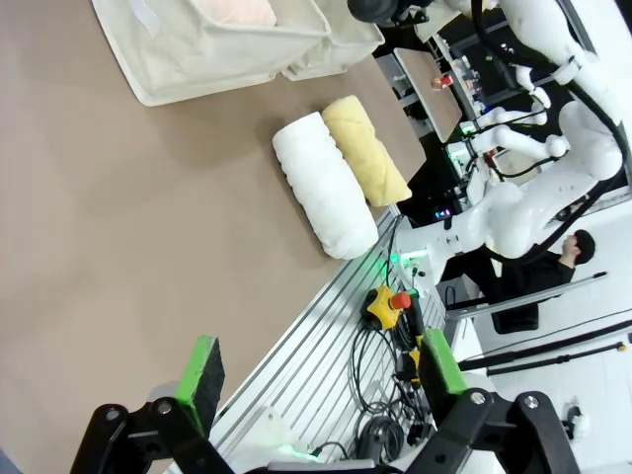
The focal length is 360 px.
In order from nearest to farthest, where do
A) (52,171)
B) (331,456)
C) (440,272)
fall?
(52,171) → (331,456) → (440,272)

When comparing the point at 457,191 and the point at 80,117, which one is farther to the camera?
the point at 457,191

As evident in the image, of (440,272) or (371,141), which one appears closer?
(371,141)

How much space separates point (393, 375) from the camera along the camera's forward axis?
33.24 inches

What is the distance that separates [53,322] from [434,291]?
1.142m

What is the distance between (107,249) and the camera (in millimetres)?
286

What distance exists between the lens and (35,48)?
0.824 ft

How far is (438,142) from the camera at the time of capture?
1838mm

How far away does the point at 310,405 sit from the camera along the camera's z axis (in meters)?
0.607

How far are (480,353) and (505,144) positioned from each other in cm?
115.4

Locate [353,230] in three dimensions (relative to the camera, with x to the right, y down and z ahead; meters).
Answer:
(0.051, -0.016, 0.491)

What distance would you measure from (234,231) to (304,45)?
0.280 meters

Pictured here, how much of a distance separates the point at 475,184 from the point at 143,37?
219.4 cm

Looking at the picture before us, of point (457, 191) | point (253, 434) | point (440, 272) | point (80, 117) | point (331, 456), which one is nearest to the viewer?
point (80, 117)

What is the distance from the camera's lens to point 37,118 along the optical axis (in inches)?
9.89

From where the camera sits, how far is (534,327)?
227.4 centimetres

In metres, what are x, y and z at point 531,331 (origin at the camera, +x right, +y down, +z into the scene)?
(1.675, 0.688, 2.374)

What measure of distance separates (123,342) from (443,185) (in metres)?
1.928

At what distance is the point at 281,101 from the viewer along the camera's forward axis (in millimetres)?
563

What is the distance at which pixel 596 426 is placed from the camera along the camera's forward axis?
4.866ft

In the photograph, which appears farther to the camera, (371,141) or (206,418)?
(371,141)

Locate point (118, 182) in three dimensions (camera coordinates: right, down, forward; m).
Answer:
(-0.193, -0.059, 0.312)

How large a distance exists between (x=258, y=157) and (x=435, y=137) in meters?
1.620
